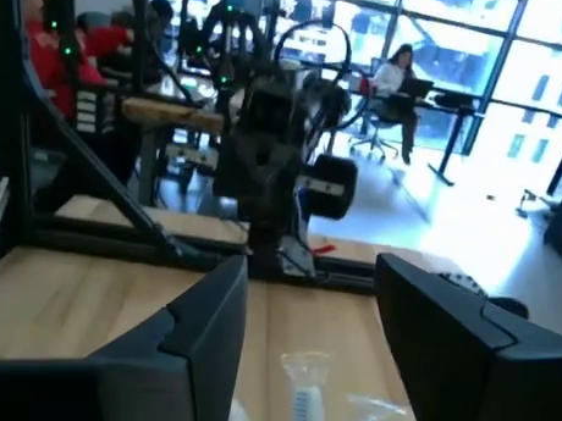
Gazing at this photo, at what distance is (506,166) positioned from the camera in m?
4.33

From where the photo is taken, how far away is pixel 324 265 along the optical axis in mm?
643

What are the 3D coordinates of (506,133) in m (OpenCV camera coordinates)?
(2.423, -0.828, 4.229)

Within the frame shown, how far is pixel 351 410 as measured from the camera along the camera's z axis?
1.386 ft

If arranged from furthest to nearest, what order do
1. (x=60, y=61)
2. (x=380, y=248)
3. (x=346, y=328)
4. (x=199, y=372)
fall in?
(x=60, y=61), (x=380, y=248), (x=346, y=328), (x=199, y=372)

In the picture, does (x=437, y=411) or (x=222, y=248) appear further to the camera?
(x=222, y=248)

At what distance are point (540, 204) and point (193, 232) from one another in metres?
3.86

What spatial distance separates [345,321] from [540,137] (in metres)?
4.56

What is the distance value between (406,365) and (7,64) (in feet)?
1.85

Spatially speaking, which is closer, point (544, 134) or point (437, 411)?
point (437, 411)

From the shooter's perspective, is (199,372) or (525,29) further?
(525,29)

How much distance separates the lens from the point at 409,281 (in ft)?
0.28

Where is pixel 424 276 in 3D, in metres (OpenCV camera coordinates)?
(0.033, 0.015, 0.091)

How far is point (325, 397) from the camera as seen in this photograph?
0.43m

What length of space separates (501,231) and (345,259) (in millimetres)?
2926

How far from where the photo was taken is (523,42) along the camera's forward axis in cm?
391.4

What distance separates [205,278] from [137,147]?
1.69 meters

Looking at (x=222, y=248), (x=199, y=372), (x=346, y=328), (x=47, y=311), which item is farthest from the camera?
(x=222, y=248)

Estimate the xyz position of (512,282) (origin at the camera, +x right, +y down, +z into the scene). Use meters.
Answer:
(1.398, 0.435, 2.382)

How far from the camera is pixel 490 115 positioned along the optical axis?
419.8 cm

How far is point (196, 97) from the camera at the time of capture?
5.426 ft

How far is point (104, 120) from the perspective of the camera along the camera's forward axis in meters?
1.59

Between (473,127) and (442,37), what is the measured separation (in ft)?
3.31
